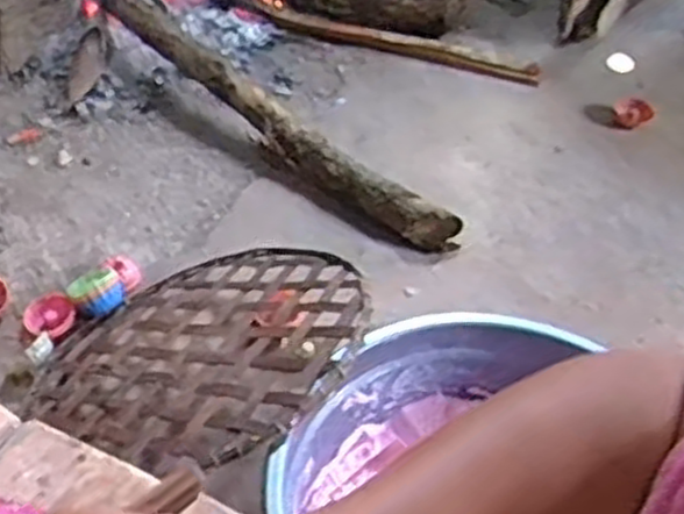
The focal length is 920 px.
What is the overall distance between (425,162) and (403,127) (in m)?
0.12

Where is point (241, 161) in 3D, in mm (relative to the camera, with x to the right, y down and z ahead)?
(-159, -151, 1433)

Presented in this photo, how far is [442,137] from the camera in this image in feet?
4.79

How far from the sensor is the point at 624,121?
1.52 m

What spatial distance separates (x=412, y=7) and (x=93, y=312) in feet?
2.67

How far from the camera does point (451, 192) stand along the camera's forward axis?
4.362 feet

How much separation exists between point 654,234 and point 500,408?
3.316ft

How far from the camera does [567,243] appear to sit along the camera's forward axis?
1.29 metres

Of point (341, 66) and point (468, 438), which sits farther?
point (341, 66)

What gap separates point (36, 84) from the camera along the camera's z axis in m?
1.51

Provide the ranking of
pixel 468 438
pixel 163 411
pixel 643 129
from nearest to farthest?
pixel 468 438, pixel 163 411, pixel 643 129

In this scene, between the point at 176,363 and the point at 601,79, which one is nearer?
the point at 176,363

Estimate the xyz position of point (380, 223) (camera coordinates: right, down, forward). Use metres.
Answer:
(0.052, -0.047, 1.295)

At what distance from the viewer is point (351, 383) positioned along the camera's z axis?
91.9 cm

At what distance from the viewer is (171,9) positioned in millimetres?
1657

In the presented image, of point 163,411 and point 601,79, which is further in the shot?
point 601,79

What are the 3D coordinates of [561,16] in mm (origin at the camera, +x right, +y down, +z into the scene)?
(380, -421, 1643)

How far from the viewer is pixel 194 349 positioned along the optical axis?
1037 mm

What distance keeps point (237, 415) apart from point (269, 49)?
0.91 m

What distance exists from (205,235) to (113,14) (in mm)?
530

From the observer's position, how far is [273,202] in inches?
52.32

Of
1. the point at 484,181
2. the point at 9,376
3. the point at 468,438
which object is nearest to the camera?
the point at 468,438

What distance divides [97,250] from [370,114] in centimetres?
51.1
